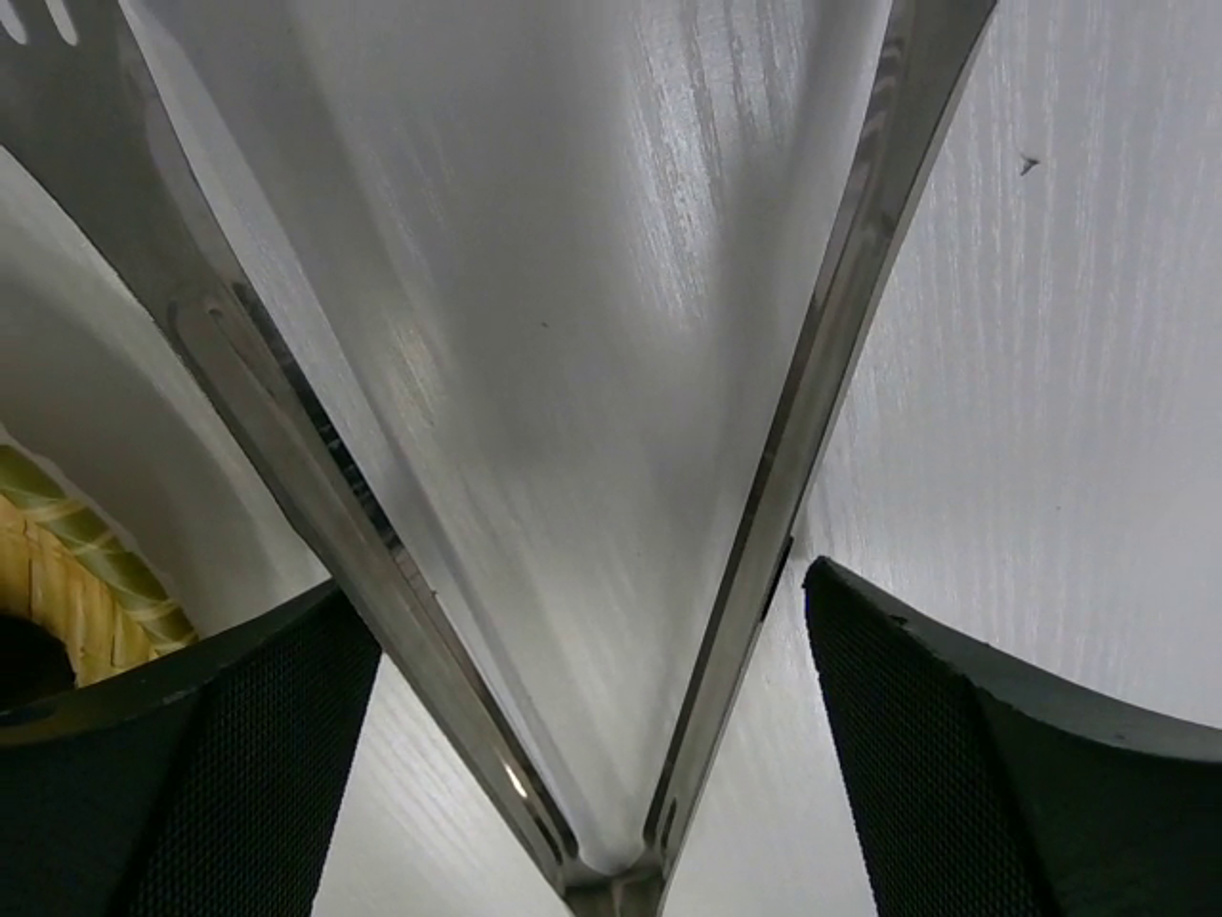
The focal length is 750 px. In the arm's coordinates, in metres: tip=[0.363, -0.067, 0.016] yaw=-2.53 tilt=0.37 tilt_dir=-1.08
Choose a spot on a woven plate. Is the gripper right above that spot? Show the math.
Woven plate: at (69, 577)
Spot straight below the gripper: (592, 565)
Error right in the image ~ -0.090 m
Error up in the image ~ 0.012 m
Image right, in the arm's axes = (cos(yaw), sin(yaw)) = (cos(-2.53), sin(-2.53)) = (-0.819, -0.574)
Image up, in the arm's axes = (-sin(yaw), cos(yaw)) = (0.574, -0.819)
Move = error right * image right + error up * image up = -0.090 * (-0.819, -0.574) + 0.012 * (0.574, -0.819) = (0.081, 0.042) m
New position = tip + move = (0.363, -0.067) + (0.081, 0.042) = (0.444, -0.025) m
Length of the move = sqrt(0.081**2 + 0.042**2) = 0.091 m
Lined up (within 0.02 m)? 0.091 >= 0.02, so no
